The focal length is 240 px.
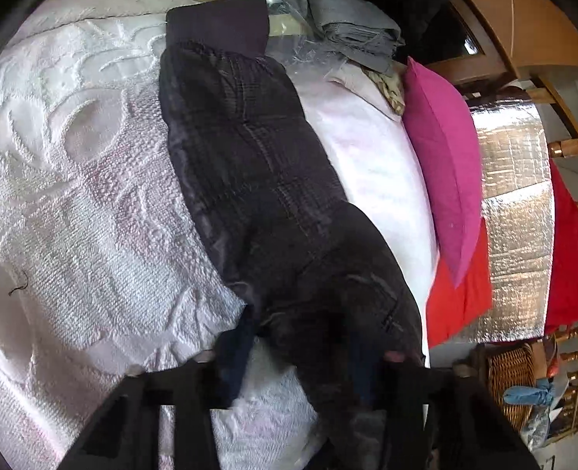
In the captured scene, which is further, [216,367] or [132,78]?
[132,78]

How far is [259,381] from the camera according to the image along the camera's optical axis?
0.128m

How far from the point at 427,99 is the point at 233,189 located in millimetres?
339

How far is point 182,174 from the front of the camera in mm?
115

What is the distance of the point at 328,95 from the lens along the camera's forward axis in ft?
0.979

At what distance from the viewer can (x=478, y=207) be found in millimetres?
322

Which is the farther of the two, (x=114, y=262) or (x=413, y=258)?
(x=413, y=258)

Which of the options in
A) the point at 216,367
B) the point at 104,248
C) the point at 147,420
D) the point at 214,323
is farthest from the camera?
the point at 214,323

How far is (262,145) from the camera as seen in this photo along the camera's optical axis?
0.465ft

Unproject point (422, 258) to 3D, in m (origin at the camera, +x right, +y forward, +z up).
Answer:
(0.246, 0.389, -0.040)

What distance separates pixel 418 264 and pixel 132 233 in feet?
1.421

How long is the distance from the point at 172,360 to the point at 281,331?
0.197 ft

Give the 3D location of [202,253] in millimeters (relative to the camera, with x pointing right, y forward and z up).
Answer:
(-49, 129, -10)

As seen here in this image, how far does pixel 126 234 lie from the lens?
0.098 metres

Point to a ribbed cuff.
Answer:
(220,26)

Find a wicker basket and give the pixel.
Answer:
(511, 376)

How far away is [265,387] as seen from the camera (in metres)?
0.130

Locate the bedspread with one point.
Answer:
(72, 216)

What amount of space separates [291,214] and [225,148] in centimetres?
5.5

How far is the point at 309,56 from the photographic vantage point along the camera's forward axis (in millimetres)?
220
